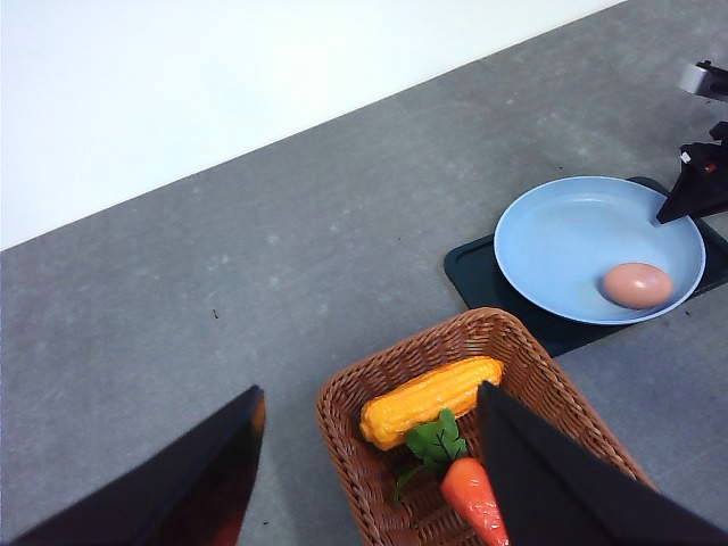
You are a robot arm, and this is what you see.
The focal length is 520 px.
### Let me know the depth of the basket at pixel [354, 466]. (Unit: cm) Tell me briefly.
About 40.8 centimetres.

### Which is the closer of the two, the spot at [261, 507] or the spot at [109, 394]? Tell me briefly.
It looks like the spot at [261, 507] is nearer.

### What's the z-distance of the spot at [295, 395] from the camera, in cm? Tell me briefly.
53.1 centimetres, roughly.

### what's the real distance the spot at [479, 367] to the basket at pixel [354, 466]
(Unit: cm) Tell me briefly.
The distance is about 13.8 centimetres.

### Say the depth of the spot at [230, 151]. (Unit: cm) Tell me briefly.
Estimated at 80.6 centimetres.

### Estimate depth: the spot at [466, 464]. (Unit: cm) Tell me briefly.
It's 40.5 centimetres away.

